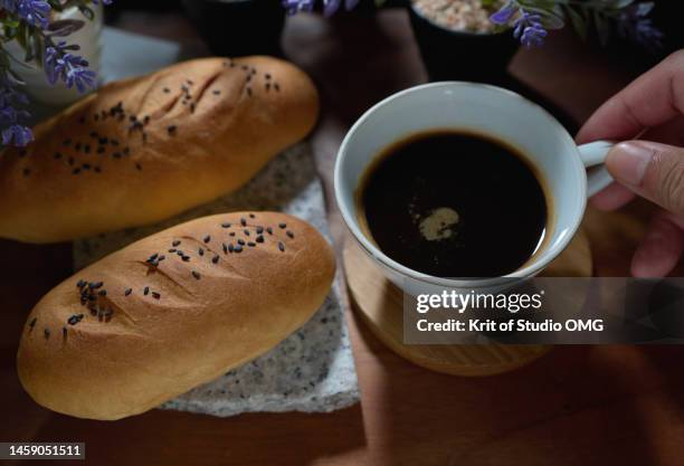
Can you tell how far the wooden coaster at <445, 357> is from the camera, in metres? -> roughly 0.409m
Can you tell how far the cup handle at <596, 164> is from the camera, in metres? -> roughly 0.397m
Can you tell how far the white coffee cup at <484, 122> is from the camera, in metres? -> roughly 0.417m
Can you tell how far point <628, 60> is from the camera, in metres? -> roughly 0.494m
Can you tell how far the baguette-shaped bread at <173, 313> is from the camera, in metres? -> roughly 0.387m
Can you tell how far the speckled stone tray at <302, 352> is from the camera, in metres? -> roughly 0.418m
